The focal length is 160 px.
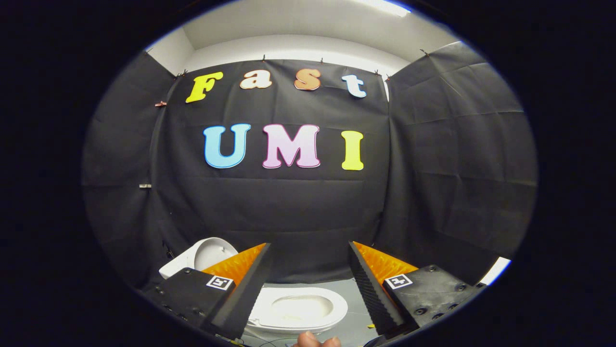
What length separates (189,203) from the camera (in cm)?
80.1

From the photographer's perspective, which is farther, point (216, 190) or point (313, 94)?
point (313, 94)

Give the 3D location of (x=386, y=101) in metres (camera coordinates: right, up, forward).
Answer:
(0.645, 0.740, 1.084)

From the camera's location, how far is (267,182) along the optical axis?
925 millimetres

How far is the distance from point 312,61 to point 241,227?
63.29 inches

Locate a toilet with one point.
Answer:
[298, 311]

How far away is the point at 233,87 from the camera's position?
85.2 cm

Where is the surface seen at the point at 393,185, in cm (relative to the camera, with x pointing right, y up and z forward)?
(60.7, -8.1, 104.3)

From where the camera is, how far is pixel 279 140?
93.9 centimetres

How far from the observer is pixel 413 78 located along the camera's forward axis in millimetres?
764

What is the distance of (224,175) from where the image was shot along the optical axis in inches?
33.91

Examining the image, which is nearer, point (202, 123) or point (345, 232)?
point (202, 123)

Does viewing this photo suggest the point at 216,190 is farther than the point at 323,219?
No

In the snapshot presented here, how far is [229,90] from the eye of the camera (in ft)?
2.777

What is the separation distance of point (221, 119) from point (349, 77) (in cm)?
107.1

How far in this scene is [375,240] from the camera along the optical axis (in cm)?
115.4

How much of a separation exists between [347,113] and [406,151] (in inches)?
20.76

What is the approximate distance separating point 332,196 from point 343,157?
30.8cm
